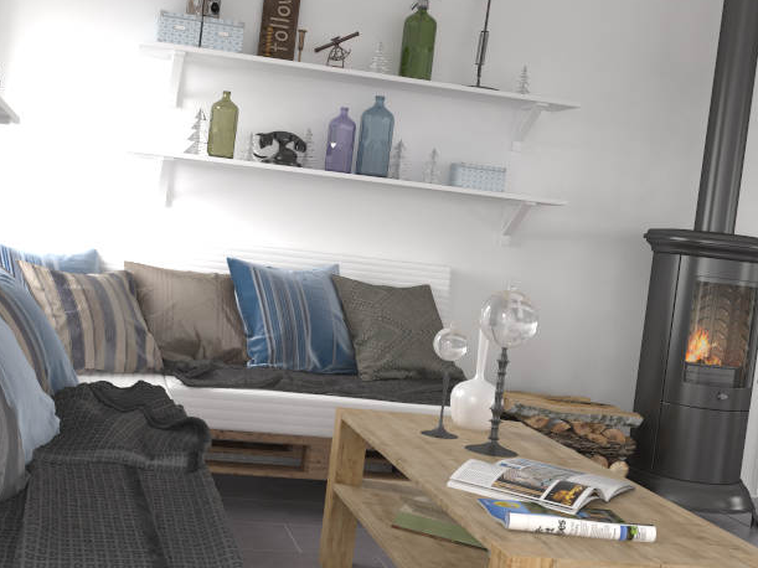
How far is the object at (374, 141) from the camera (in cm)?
451.9
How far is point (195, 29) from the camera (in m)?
4.349
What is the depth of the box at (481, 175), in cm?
465.1
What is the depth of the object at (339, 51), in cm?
450.2
